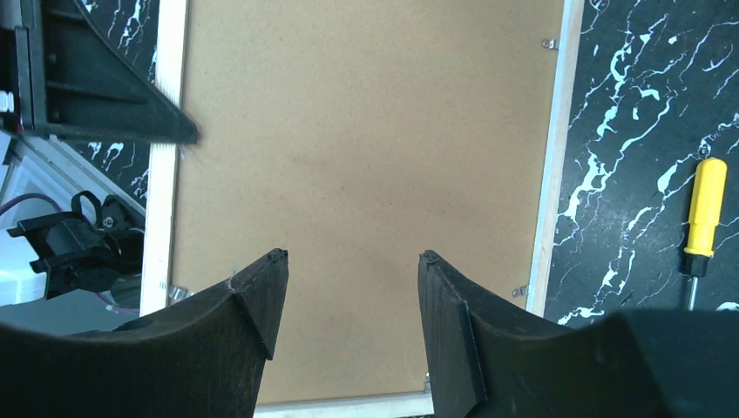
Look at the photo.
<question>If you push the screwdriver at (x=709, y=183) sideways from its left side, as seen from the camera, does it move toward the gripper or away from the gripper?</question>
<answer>away from the gripper</answer>
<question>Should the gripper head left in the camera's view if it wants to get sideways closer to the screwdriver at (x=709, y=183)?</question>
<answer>no</answer>
